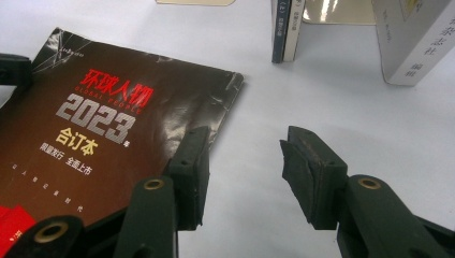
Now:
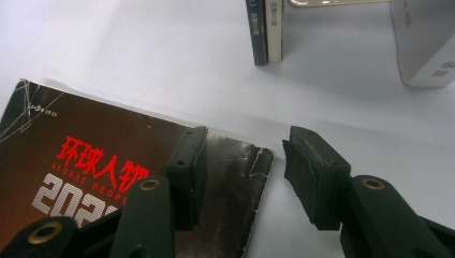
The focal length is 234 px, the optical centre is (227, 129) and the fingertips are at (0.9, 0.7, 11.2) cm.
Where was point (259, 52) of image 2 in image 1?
[277, 50]
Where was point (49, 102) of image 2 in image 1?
[79, 47]
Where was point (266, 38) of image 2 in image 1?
[286, 39]
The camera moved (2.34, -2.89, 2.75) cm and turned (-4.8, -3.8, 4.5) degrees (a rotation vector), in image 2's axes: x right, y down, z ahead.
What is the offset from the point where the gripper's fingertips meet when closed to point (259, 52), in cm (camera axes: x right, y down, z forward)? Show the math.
Same point in image 1: (277, 50)
Lens distortion: small
With the camera's turn undone = (277, 50) rotated by (4.8, 3.8, -4.5) degrees = (288, 21)
Disparity in y = 21 - 52 = -31 px
Pixels from centre = 21 - 129 = -108 px
Depth = (focal length * move down - pixels from centre * move ahead) / disparity = (234 * (-2.89) - (-108) * 2.75) / (-31) = (-676.26 - (-297)) / (-31) = -379.26 / (-31) = 12.2 cm
Right of the camera = (x - centre x) * depth / focal length = (259 - 227) * 12.2 / 234 = 1.7 cm
Down from the camera = (y - centre y) * depth / focal length = (52 - 129) * 12.2 / 234 = -4.0 cm
Offset = (right, down, depth) - fingertips = (1.7, -4.0, 12.2) - (0.9, 0.7, 11.2) = (0.8, -4.7, 1.0) cm
Between the fingers? no
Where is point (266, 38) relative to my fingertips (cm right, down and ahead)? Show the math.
Same point in image 1: (286, 39)
Lens distortion: small
With the camera's turn undone = (286, 39) rotated by (4.8, 3.8, -4.5) degrees = (297, 8)
Disparity in x = 297 - 266 = 31 px
Pixels from centre = 297 - 227 = 70 px
Depth = (focal length * move right - pixels from centre * move ahead) / disparity = (234 * 2.34 - 70 * 2.75) / 31 = (547.56 - 192.5) / 31 = 355.06 / 31 = 11.5 cm
Right of the camera = (x - centre x) * depth / focal length = (266 - 227) * 11.5 / 234 = 1.9 cm
Down from the camera = (y - centre y) * depth / focal length = (38 - 129) * 11.5 / 234 = -4.5 cm
Offset = (right, down, depth) - fingertips = (1.9, -4.5, 11.5) - (0.9, 0.7, 11.2) = (1.0, -5.2, 0.3) cm
Between the fingers? no
